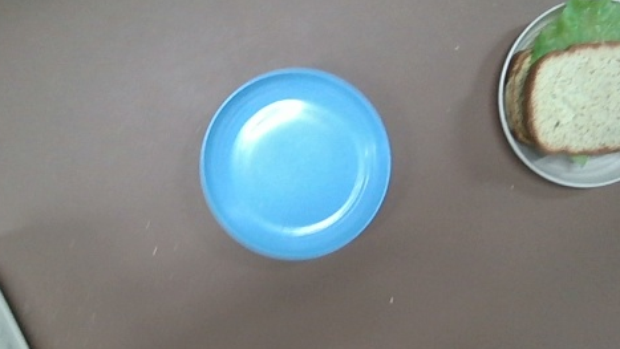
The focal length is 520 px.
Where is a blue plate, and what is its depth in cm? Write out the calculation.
Pixel: (295, 158)
Edges: (228, 232), (363, 97)
Apparent size = sqrt((363 - 228)**2 + (232 - 97)**2) = 191 px
True size ~ 20.0 cm
Depth = focal length * true size / apparent size = 520 * 20.0 / 191 = 54.5 cm
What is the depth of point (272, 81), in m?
0.54
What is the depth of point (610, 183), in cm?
54.9
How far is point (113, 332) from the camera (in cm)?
57.5
